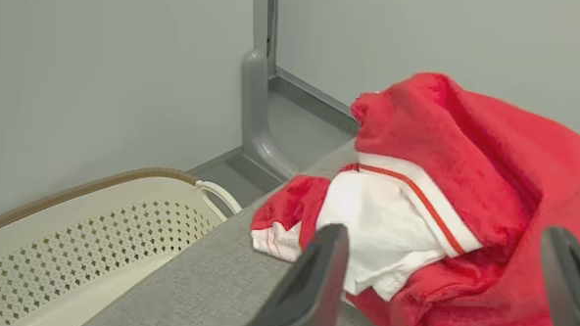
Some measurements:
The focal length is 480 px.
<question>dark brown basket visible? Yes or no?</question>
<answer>no</answer>
<question>what is distance of the spot at (245, 232) to the camera</question>
<answer>34.0 centimetres</answer>
<question>I want to know how far the garment near (503, 270) is from the camera. If it isn't there, say skip.</question>
<answer>20.2 centimetres</answer>
<question>Check which of the spot at (354, 318) and the cream perforated laundry basket near (62, 270) is farther from the camera. If it isn't there, say skip.</question>
<answer>the cream perforated laundry basket near (62, 270)</answer>
